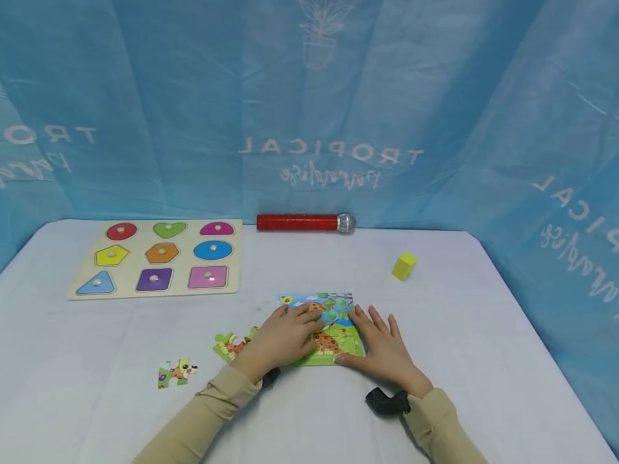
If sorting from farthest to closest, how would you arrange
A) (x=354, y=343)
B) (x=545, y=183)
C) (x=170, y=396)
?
(x=545, y=183)
(x=354, y=343)
(x=170, y=396)

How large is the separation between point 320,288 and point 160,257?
0.329 m

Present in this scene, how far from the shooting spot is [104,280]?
0.580 metres

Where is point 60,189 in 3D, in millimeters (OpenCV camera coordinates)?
(-505, -97, 639)

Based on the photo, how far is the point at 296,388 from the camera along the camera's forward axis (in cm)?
47.3

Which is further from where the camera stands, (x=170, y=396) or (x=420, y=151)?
(x=420, y=151)

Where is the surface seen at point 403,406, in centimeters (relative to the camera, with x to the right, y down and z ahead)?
(13.4, 27.7, 44.4)

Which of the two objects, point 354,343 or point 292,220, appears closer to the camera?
point 354,343

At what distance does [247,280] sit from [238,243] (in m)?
0.108

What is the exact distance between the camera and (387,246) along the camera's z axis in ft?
2.359

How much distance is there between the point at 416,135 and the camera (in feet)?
1.992

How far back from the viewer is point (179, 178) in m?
0.653

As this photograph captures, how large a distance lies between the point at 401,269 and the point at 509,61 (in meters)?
0.448

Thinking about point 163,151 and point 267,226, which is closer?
point 163,151

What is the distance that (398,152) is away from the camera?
0.623 metres

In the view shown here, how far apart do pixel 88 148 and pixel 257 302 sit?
0.452 m

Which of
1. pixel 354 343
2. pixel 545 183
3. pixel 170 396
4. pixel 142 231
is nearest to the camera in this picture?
pixel 170 396

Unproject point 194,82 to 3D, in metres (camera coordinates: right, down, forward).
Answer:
(-0.187, -0.272, 0.510)

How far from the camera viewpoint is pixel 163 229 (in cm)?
69.0

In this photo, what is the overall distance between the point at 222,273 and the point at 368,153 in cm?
39.8

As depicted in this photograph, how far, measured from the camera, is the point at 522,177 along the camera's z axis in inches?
24.52

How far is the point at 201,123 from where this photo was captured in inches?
22.25

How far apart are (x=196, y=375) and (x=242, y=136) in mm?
459
